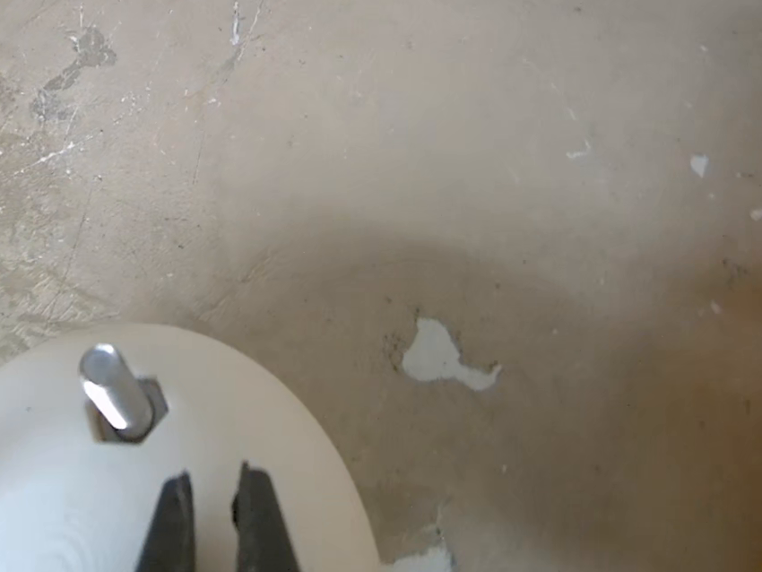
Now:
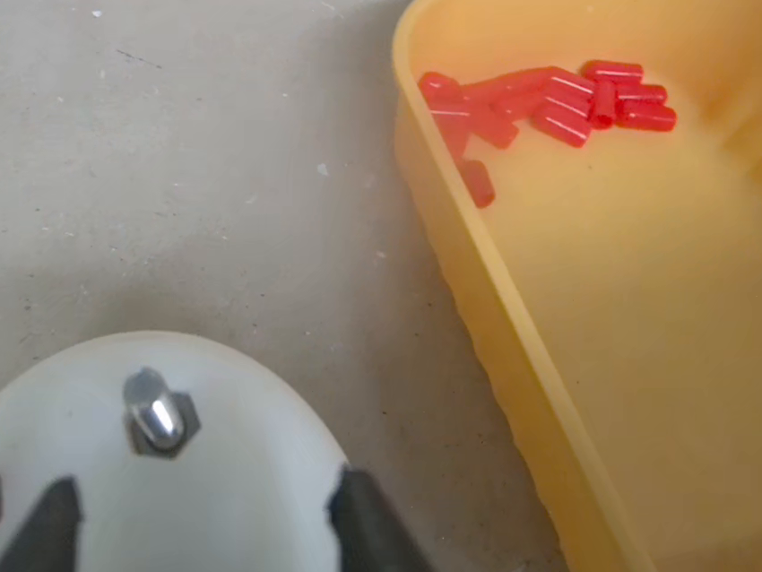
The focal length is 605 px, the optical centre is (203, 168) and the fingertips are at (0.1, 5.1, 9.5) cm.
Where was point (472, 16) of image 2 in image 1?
out of view
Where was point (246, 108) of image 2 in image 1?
[637, 45]
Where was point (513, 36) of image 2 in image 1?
out of view
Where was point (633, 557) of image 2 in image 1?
out of view
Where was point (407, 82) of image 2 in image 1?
out of view
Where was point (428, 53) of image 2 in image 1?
out of view
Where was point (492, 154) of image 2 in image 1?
out of view
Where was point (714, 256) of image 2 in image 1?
out of view
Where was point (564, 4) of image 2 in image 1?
out of view
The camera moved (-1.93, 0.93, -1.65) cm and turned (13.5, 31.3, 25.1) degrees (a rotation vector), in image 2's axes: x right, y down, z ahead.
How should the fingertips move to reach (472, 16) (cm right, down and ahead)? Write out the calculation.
Match in image 1: out of view, so can't triangulate
Depth ≈ 26.4 cm
Right of the camera ≈ 11.8 cm
Down from the camera ≈ -6.2 cm
From the fingertips = (right, down, depth) − fingertips = (11.8, -6.2, 26.4) − (0.1, 5.1, 9.5) = (11.7, -11.3, 16.9) cm
Between the fingers? no
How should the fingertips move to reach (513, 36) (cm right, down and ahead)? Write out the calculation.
Match in image 1: out of view, so can't triangulate
Depth ≈ 27.7 cm
Right of the camera ≈ 14.2 cm
Down from the camera ≈ -5.7 cm
From the fingertips = (right, down, depth) − fingertips = (14.2, -5.7, 27.7) − (0.1, 5.1, 9.5) = (14.1, -10.8, 18.2) cm
Between the fingers? no
